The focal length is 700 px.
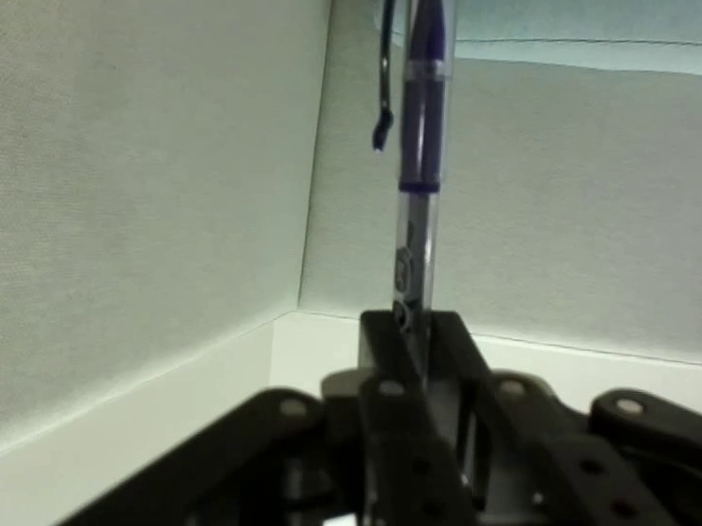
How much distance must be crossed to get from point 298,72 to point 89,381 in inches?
19.72

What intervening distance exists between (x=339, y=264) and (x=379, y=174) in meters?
0.129

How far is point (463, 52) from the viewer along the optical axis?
2.844 feet

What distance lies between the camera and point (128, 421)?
48.5 centimetres

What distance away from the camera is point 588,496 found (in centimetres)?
9.3

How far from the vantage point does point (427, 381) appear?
15.1cm

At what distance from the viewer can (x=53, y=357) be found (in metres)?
0.372

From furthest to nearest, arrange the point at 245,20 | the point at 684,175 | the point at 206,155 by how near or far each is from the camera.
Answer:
the point at 684,175
the point at 245,20
the point at 206,155

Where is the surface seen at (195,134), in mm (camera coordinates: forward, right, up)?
(534, -120, 99)

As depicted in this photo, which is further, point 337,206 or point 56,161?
point 337,206

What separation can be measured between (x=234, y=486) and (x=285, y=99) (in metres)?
0.708

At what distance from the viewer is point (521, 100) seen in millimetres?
888

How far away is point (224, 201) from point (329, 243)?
337mm

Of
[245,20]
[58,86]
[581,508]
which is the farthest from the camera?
[245,20]

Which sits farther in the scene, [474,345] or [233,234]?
[233,234]

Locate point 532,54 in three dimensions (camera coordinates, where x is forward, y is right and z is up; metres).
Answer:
(0.849, 0.208, 0.242)

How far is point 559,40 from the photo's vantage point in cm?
81.4

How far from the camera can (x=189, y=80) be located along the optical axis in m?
0.508

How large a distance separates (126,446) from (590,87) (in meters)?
0.679

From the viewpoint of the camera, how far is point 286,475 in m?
0.117

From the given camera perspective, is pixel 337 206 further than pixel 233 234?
Yes

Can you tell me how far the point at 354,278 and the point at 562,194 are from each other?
278mm

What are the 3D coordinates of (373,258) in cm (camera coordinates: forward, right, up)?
(93.7, 2.8, 0.6)
